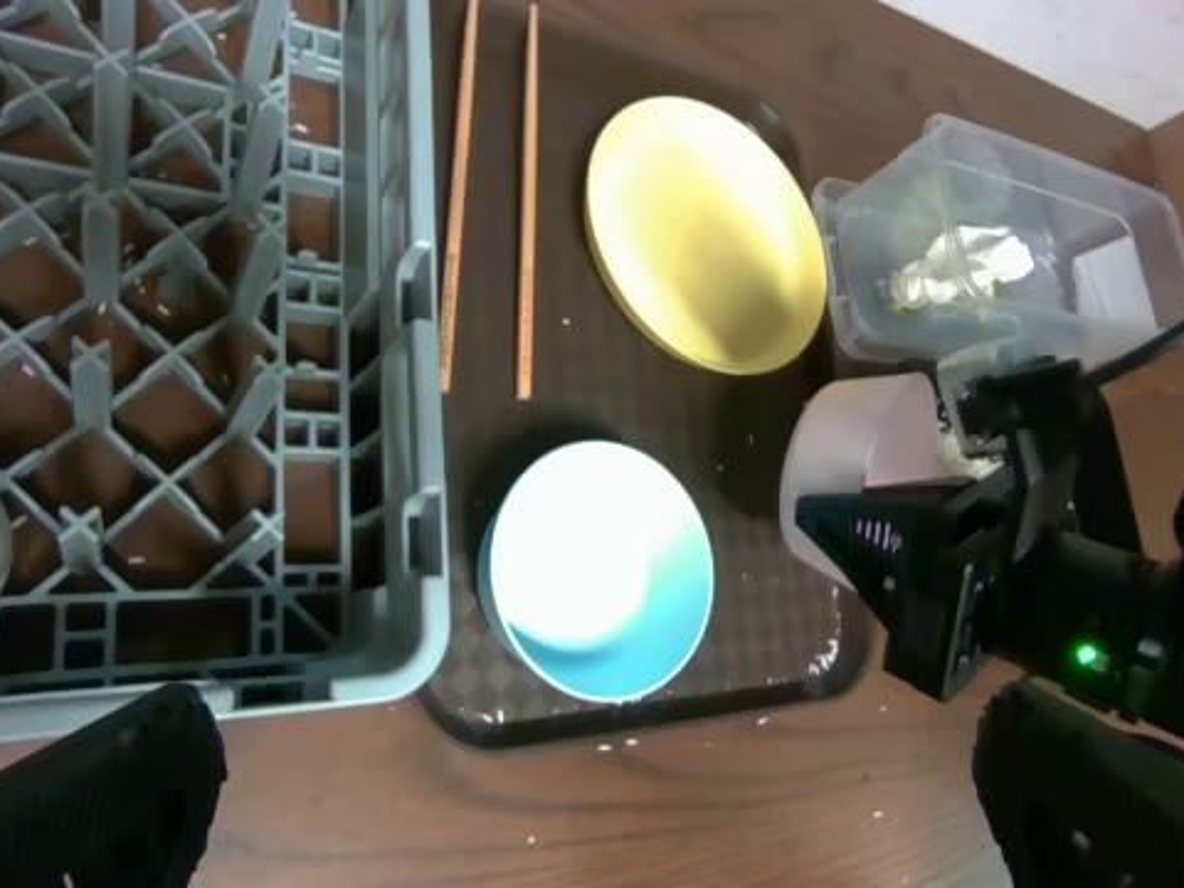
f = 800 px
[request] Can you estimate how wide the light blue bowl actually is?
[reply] 4.5 inches.
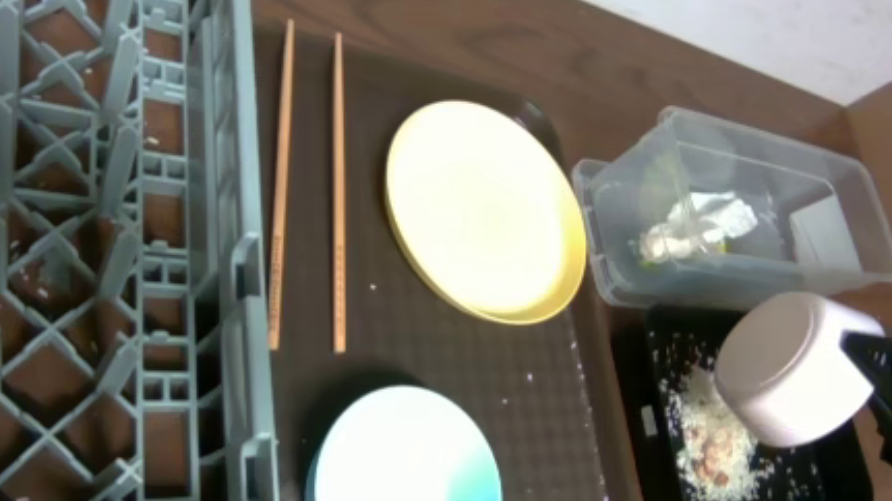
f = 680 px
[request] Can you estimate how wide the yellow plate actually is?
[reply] 7.2 inches.
